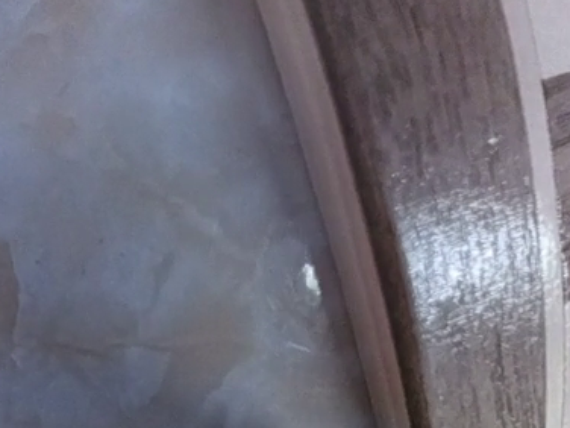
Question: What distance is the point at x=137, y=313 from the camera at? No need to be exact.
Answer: 8 centimetres

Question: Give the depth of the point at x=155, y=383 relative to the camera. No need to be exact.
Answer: 8 centimetres

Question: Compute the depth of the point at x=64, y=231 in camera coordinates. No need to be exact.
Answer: 7 centimetres

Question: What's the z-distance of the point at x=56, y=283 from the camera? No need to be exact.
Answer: 7 centimetres

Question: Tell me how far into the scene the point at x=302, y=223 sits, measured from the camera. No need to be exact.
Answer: 8 centimetres

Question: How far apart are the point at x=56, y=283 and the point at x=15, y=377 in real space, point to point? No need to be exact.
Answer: 2 centimetres

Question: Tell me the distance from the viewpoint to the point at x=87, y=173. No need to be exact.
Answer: 7 centimetres

